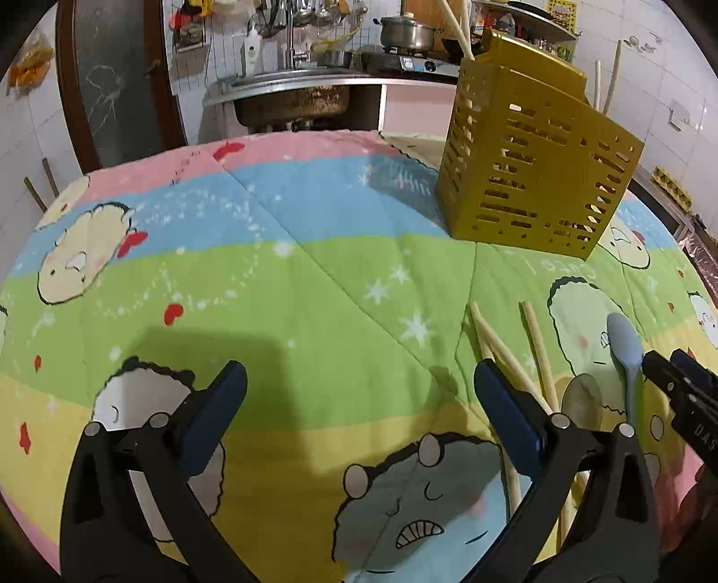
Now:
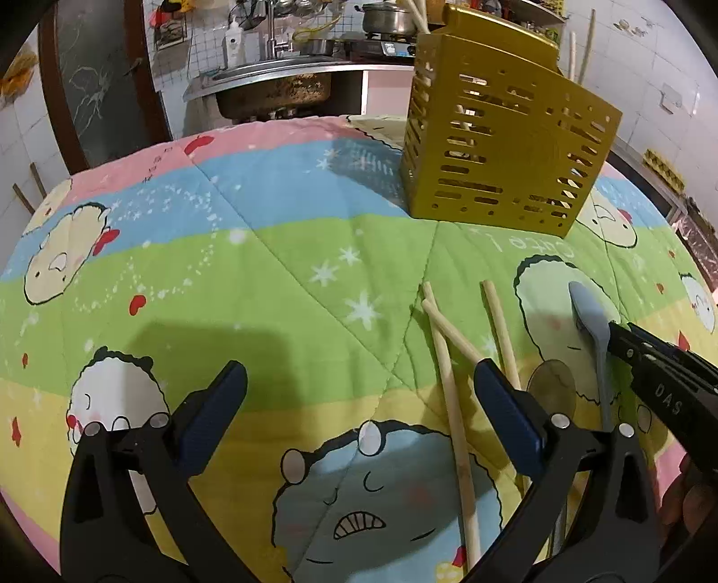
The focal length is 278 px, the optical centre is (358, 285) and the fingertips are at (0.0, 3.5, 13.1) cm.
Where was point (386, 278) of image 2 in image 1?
[437, 297]
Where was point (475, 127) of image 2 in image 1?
[518, 155]
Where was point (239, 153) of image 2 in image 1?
[274, 162]
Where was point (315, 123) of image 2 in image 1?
[348, 137]
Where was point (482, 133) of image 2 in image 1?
[524, 161]
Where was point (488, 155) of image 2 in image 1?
[528, 183]
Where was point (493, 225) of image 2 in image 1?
[525, 248]
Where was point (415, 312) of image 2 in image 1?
[464, 330]
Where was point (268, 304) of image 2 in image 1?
[322, 320]
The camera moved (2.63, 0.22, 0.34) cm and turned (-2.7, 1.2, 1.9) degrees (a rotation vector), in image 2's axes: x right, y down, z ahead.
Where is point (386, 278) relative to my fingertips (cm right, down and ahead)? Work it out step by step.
In image 1: (437, 297)
Lens distortion: small
With the camera's turn undone = (437, 297) rotated by (2.7, -1.2, -1.9) degrees = (431, 281)
Shift in x = 431 − 386 = 45 px
Pixels from centre = 431 − 358 = 73 px
Depth = (focal length × move right − pixels from centre × move ahead) / shift = (278 × 2.63 − 73 × 0.34) / 45 = (731.14 − 24.82) / 45 = 706.32 / 45 = 15.7 cm
Right of the camera = (x − centre x) × depth / focal length = (386 − 358) × 15.7 / 278 = 1.6 cm
Down from the camera = (y − centre y) × depth / focal length = (278 − 285) × 15.7 / 278 = -0.4 cm
From the fingertips = (right, down, depth) − fingertips = (1.6, -0.4, 15.7) − (0.0, 3.5, 13.1) = (1.6, -3.9, 2.6) cm
If I closed now, would that point be between the fingertips? no
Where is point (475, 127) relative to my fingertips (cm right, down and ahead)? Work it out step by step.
In image 1: (518, 155)
Lens distortion: too large to triangulate
Estimated depth ≈ 13.6 cm
Right of the camera ≈ 7.0 cm
Down from the camera ≈ -9.5 cm
From the fingertips = (right, down, depth) − fingertips = (7.0, -9.5, 13.6) − (0.0, 3.5, 13.1) = (7.0, -13.0, 0.5) cm
If I closed now, would that point be between the fingertips? no
